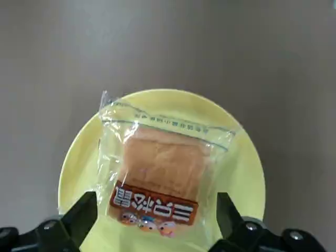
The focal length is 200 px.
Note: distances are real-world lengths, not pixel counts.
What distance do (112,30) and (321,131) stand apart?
25.6 centimetres

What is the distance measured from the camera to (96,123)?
19.1 cm

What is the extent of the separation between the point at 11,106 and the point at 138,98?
0.427 ft

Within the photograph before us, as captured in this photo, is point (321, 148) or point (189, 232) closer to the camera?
point (189, 232)

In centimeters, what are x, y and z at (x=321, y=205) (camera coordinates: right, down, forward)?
(15.9, 7.9, 20.9)

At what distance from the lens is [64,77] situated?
0.696 ft

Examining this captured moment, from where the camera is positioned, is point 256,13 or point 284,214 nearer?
point 284,214

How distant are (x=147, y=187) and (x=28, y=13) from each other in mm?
228

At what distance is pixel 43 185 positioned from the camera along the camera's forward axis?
195 mm

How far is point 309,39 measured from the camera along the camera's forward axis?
0.238 metres

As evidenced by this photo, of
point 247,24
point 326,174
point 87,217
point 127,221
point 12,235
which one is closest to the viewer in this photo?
point 12,235

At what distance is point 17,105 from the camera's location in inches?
8.06

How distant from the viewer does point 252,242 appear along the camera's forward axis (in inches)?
3.31

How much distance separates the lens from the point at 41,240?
8.3 centimetres

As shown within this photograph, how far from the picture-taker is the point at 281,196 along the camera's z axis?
0.208m

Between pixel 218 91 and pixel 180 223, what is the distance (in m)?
0.138

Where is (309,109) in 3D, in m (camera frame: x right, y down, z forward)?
(0.156, -0.021, 0.225)
